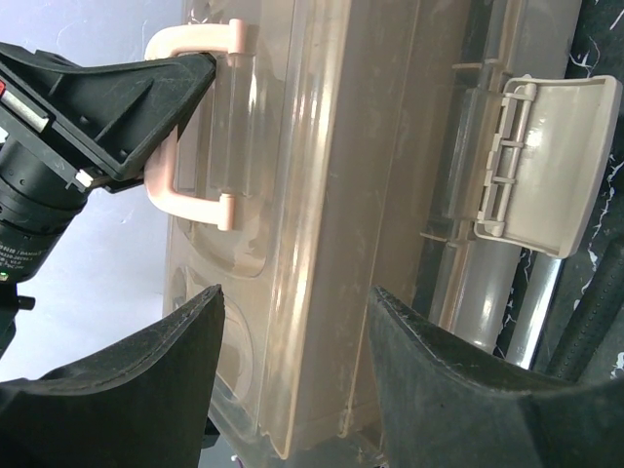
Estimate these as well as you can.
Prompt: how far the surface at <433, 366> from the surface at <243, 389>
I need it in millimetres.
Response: 198 millimetres

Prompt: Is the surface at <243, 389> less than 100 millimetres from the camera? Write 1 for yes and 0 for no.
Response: 0

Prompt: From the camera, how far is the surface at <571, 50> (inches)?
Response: 11.7 inches

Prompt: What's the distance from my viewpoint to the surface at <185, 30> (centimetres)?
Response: 23.9 centimetres

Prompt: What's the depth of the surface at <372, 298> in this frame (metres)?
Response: 0.137 metres

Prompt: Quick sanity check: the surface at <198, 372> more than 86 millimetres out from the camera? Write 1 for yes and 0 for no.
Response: 1

